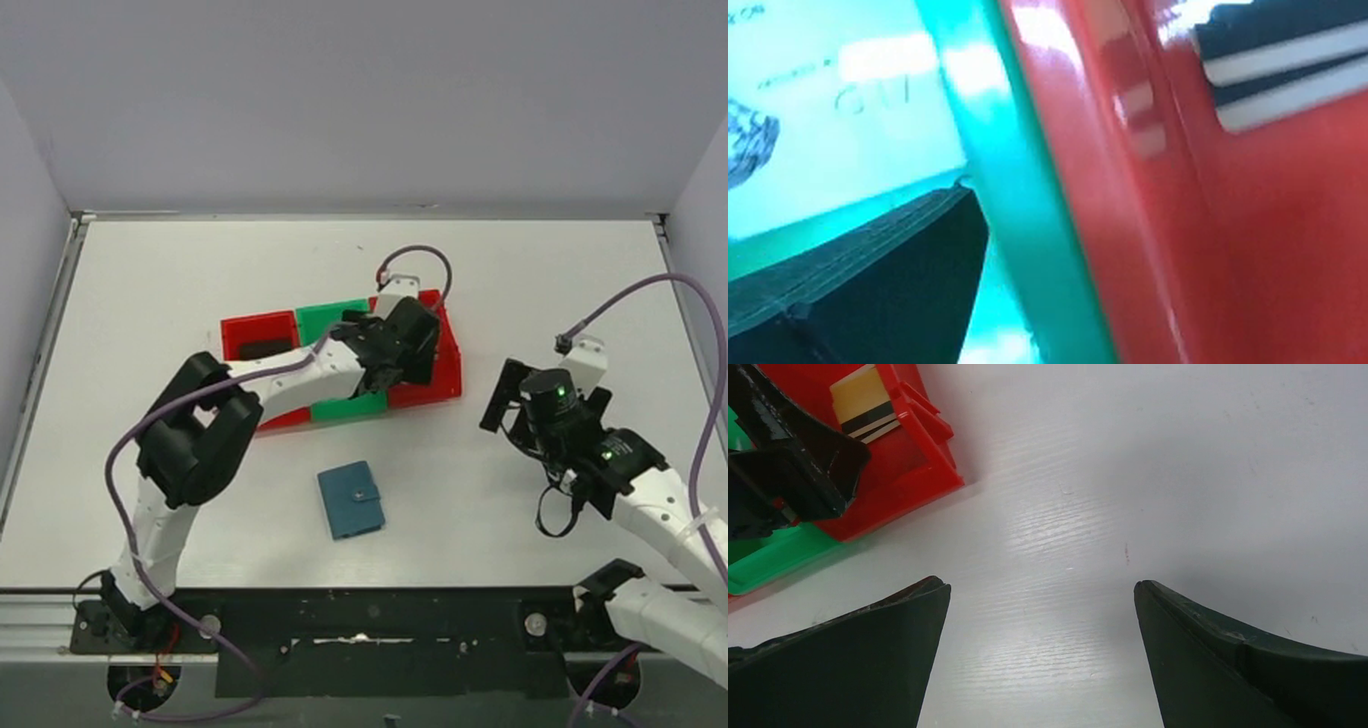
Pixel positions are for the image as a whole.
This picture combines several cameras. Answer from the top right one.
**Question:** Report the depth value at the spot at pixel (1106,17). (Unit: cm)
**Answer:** The spot at pixel (1106,17) sits about 12.3 centimeters away.

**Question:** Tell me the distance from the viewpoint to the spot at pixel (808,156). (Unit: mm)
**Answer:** Its depth is about 198 millimeters.

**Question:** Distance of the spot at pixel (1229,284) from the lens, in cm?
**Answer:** I'd estimate 17.2 centimeters.

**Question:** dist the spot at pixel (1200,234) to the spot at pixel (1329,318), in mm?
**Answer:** About 45 millimeters.

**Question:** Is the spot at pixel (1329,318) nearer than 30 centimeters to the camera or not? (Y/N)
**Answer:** Y.

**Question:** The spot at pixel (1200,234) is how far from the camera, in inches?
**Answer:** I'd estimate 6.1 inches.

